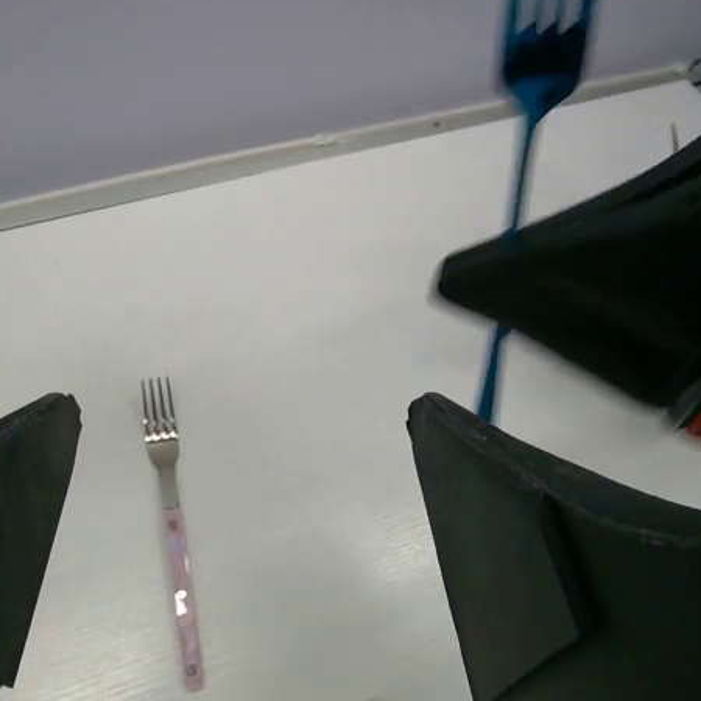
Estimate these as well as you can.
Would pushing the blue fork seen at (544, 50) toward the gripper mean moving it leftward in the camera's view?
yes
For someone being photographed and looking back at this camera, is the pink handle seen at (173, 514) on their left or right?
right
If a function returns true when its first argument is farther from the camera, does `check(the blue fork seen at (544, 50), the pink handle seen at (173, 514))` return true?
no
Which of the pink handle seen at (173, 514) or the blue fork seen at (544, 50) could be slid left, as the camera sees it, without getting any closer to the other?
the pink handle
